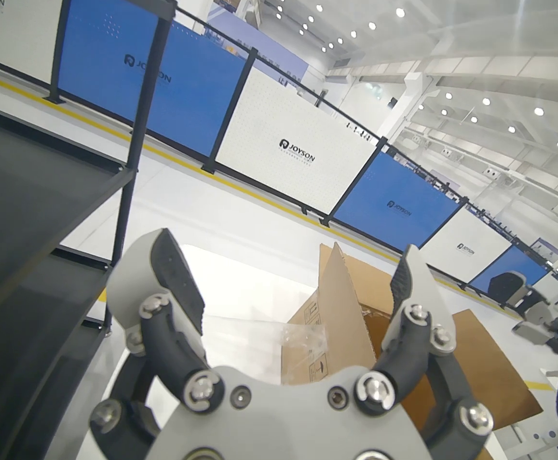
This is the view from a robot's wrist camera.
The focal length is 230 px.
How far is the surface at column 410, row 27 from where the picture was taken?
A) 45 centimetres
B) 448 centimetres
C) 97 centimetres
D) 208 centimetres
B

How far does the surface at column 374, row 254 lie from the point of view of this shot?
A) 290 centimetres
B) 154 centimetres
A

Need the closer of the surface at column 104, row 37 and the surface at column 501, row 394 to the camera.
A) the surface at column 501, row 394
B) the surface at column 104, row 37
A

Is the surface at column 112, row 85 more distant from the camera than 500 centimetres?
A) No
B) Yes
A

Depth reading at the surface at column 328, row 38?
A) 1016 centimetres
B) 1797 centimetres
C) 325 centimetres
D) 574 centimetres
D

The surface at column 55, row 20 is how far from the camera?
A) 124 centimetres
B) 248 centimetres
C) 88 centimetres
D) 176 centimetres
D

